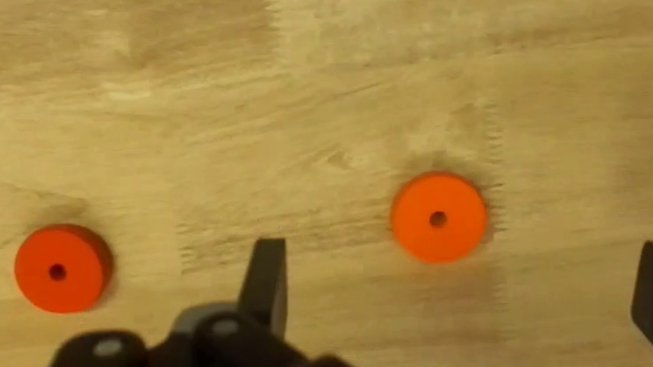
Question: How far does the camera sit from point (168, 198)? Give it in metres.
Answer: 0.27 m

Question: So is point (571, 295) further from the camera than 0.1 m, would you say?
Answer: yes

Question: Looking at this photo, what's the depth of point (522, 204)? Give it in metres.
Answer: 0.27 m

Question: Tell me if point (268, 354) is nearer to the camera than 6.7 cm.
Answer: no

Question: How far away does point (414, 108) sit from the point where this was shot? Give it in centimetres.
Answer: 26 cm

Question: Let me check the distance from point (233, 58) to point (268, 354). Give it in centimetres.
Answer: 17 cm

